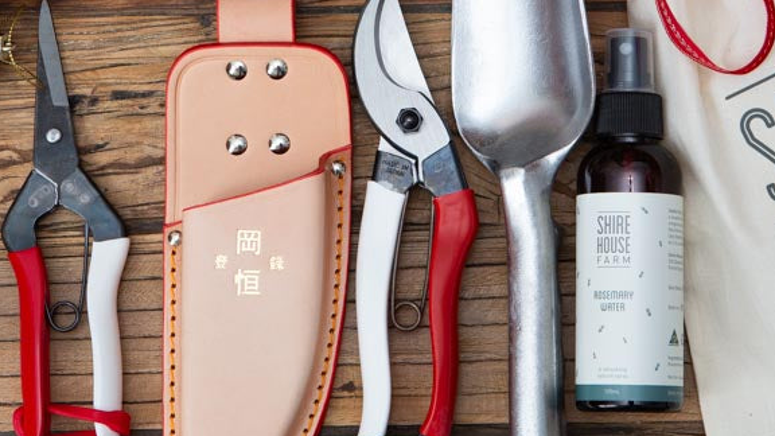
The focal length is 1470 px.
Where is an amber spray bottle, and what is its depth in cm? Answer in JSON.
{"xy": [629, 244], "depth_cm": 58.3}
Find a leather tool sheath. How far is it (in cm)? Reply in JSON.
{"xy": [252, 257], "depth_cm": 61.1}
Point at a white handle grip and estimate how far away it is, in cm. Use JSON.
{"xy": [377, 302], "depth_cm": 60.6}
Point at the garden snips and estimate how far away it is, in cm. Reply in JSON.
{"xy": [384, 224], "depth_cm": 61.2}
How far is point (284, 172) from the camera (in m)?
0.623
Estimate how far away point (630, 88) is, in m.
0.603
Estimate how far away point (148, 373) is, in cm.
62.5
